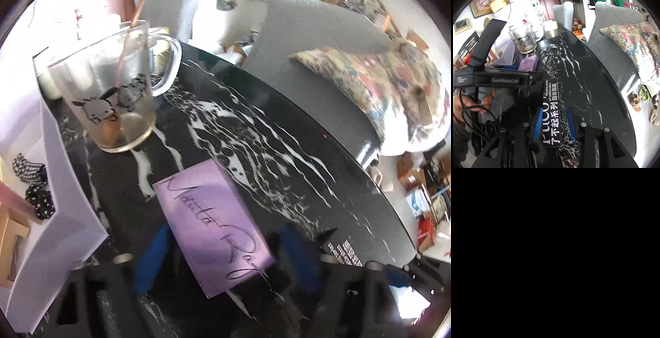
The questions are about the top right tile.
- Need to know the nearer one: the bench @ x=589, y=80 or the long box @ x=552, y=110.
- the long box
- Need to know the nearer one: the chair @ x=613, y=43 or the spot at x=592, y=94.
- the spot at x=592, y=94
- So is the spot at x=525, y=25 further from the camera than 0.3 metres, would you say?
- no
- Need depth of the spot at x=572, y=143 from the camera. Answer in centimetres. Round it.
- approximately 10 centimetres
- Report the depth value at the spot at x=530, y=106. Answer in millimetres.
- approximately 149 millimetres
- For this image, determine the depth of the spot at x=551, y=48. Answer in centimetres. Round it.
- approximately 25 centimetres
